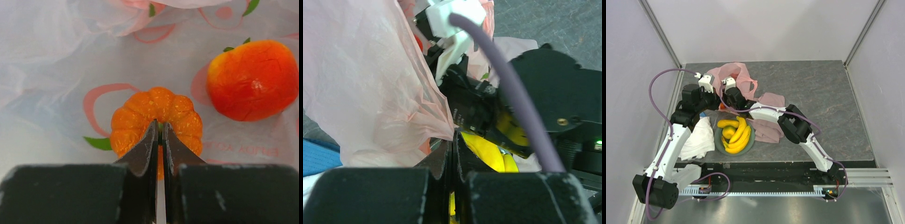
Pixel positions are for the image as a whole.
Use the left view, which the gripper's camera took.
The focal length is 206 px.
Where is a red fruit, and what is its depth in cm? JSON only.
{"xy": [254, 79], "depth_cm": 15.7}
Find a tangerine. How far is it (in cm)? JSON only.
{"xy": [155, 111], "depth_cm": 15.7}
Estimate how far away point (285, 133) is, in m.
0.201
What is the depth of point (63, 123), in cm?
25.4
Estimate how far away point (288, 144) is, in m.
0.198
